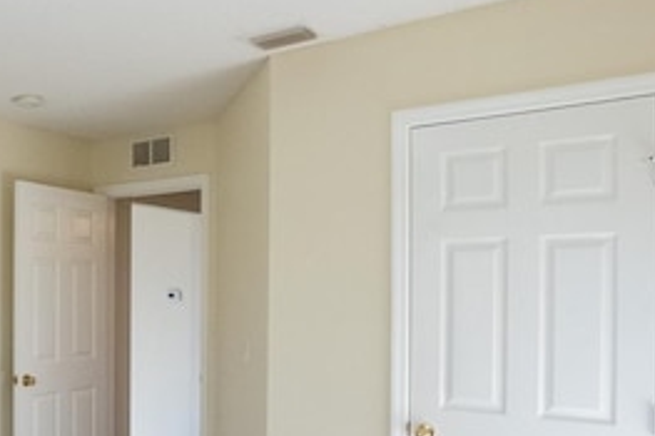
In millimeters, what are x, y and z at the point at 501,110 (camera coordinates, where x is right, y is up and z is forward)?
(559, 355, 2654)

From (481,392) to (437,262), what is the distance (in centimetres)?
49

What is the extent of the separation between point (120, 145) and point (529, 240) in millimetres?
2720

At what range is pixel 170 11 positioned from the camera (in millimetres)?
2492

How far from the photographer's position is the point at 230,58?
9.91 ft

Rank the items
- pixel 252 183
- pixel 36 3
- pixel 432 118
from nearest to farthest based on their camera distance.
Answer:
pixel 36 3 < pixel 432 118 < pixel 252 183

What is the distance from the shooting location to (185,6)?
246cm

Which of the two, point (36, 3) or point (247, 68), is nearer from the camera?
point (36, 3)

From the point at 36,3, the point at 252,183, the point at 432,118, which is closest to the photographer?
the point at 36,3

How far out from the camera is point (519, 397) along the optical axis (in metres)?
2.53

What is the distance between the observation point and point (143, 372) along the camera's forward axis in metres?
5.88

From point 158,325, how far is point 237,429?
2949 mm

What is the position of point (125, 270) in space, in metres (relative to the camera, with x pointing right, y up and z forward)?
(-1.43, -0.36, 4.54)

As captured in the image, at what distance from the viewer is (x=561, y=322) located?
2.52 meters

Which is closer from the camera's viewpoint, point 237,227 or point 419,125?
point 419,125

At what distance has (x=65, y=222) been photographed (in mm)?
3920

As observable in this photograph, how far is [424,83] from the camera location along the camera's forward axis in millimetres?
2777

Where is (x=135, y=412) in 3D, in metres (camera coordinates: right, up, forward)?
(-1.78, -1.81, 5.88)

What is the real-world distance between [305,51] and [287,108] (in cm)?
24

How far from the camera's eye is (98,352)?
4.10 metres

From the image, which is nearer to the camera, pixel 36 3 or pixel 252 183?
pixel 36 3

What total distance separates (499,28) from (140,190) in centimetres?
238

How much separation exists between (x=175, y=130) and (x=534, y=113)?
2.19 m
